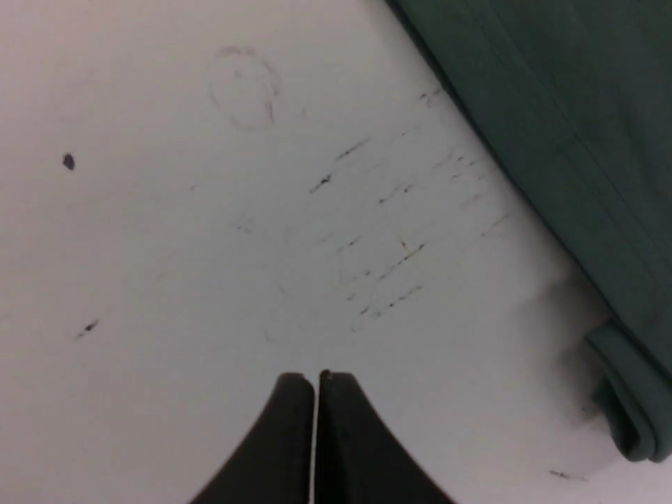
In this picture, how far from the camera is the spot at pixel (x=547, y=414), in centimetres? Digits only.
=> 20.1
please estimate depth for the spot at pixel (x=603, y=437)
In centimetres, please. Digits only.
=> 20.5
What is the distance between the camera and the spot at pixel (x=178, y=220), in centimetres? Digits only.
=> 17.7
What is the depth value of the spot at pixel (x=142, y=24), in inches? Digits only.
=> 6.8
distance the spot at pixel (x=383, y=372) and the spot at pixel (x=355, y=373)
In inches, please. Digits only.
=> 0.3
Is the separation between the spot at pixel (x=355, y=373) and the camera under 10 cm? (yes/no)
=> no
